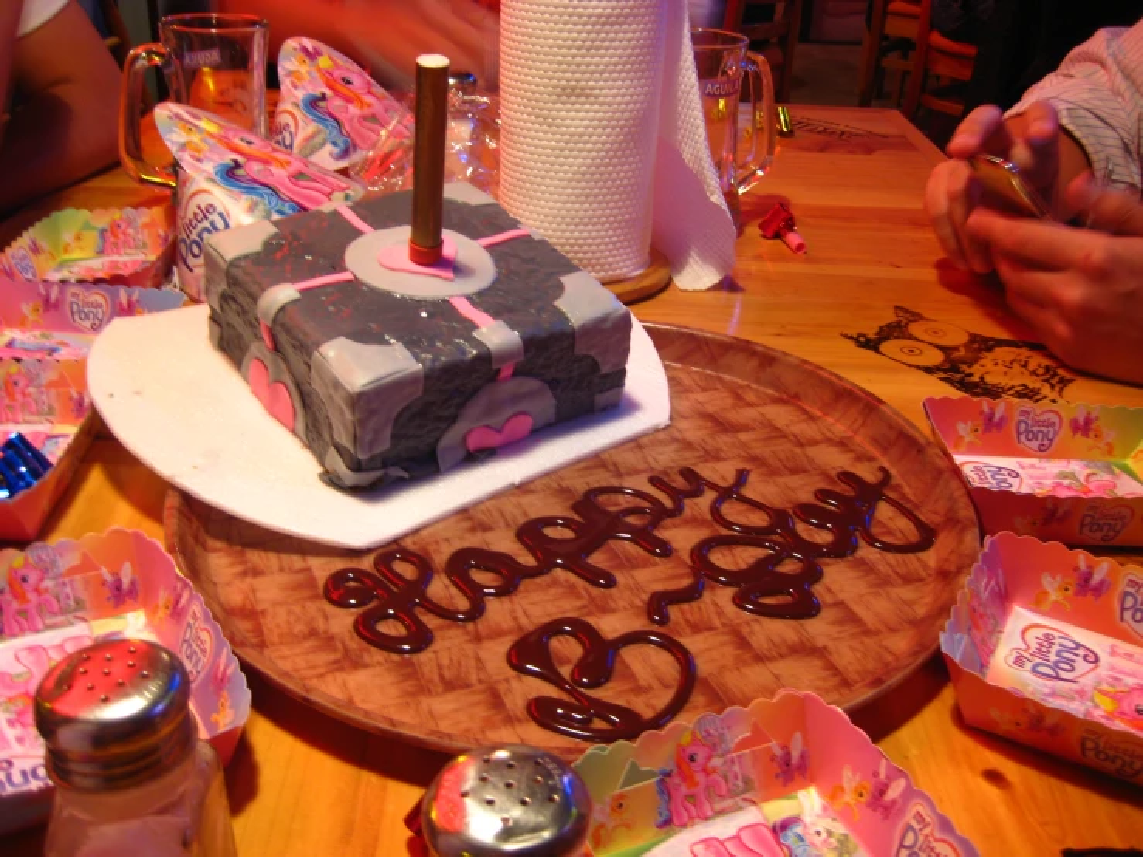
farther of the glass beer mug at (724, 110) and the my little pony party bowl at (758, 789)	the glass beer mug
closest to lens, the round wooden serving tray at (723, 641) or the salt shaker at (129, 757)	the salt shaker
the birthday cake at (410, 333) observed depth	695 millimeters
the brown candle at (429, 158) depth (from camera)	691 millimeters
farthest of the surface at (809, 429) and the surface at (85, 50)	the surface at (85, 50)
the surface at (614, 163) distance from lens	863 millimeters
